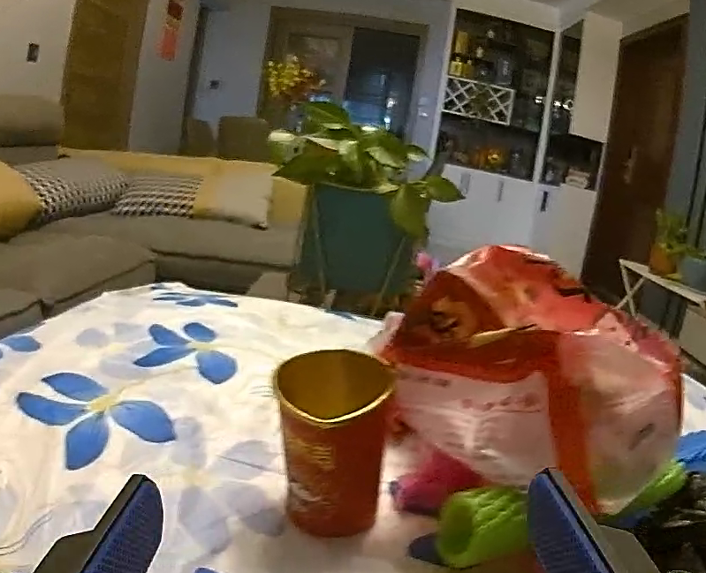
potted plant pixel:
(369, 195)
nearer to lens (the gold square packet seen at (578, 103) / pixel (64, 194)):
no gold square packet in view
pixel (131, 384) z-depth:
33.3 cm
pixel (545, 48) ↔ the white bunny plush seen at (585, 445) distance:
no white bunny plush in view
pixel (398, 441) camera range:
34.6 cm
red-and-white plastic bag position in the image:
(537, 380)
